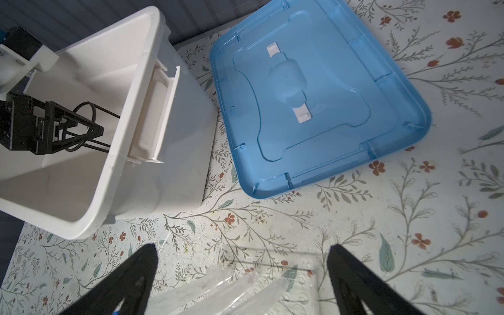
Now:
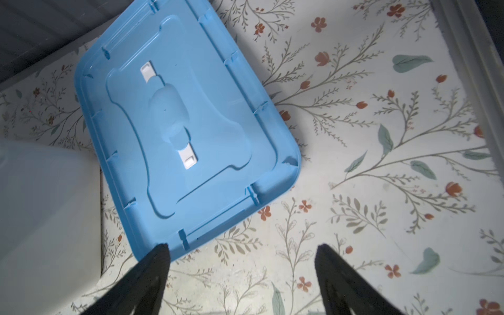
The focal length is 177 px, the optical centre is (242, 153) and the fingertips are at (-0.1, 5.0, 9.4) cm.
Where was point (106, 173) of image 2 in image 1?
[224, 121]
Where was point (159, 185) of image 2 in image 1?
[269, 134]
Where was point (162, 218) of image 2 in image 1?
[268, 161]
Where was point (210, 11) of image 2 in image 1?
[338, 7]
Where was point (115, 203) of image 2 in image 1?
[229, 143]
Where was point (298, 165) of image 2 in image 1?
[425, 127]
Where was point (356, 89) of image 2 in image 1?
[495, 68]
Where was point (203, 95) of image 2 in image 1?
[323, 67]
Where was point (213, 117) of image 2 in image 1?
[332, 84]
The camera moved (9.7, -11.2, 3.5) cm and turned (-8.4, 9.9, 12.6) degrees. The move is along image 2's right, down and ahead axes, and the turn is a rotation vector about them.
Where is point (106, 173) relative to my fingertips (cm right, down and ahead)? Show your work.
In image 1: (224, 121)
Lens distortion: small
Corrected for the turn = (224, 121) rotated by (8.4, -9.9, -12.6) degrees = (181, 100)
Disparity in x = 181 - 106 = 75 px
Pixels from centre = 181 - 242 = -61 px
Depth = (focal length × move right - pixels from centre × move ahead) / disparity = (177 × 9.7 - (-61) × 3.5) / 75 = (1716.9 - (-213.5)) / 75 = 1930.4 / 75 = 25.7 cm
Right of the camera = (x - centre x) × depth / focal length = (106 - 242) × 25.7 / 177 = -19.7 cm
Down from the camera = (y - centre y) × depth / focal length = (173 - 153) × 25.7 / 177 = 2.9 cm
From the fingertips = (right, down, depth) - fingertips = (-19.7, 2.9, 25.7) - (-0.1, 5.0, 9.4) = (-19.6, -2.1, 16.3) cm
Between the fingers? no
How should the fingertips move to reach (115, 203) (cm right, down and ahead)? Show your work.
In image 1: (229, 143)
Lens distortion: small
Corrected for the turn = (229, 143) rotated by (8.4, -9.9, -12.6) degrees = (192, 123)
Disparity in y = 123 - 203 = -80 px
Pixels from centre = 123 - 153 = -30 px
Depth = (focal length × move down - pixels from centre × move ahead) / disparity = (177 × (-11.2) - (-30) × 3.5) / (-80) = (-1982.4 - (-105)) / (-80) = -1877.4 / (-80) = 23.5 cm
Right of the camera ≈ -16.9 cm
Down from the camera ≈ 6.3 cm
From the fingertips = (right, down, depth) - fingertips = (-16.9, 6.3, 23.5) - (-0.1, 5.0, 9.4) = (-16.8, 1.3, 14.1) cm
Between the fingers? no
